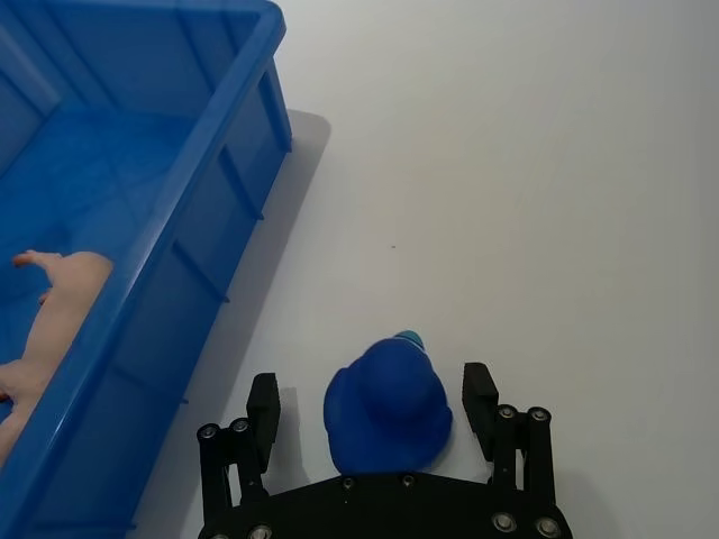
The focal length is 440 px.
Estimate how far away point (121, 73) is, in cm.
24.5
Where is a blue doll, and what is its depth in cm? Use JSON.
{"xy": [388, 405], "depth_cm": 14.1}
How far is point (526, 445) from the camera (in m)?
0.128
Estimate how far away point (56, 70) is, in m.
0.255
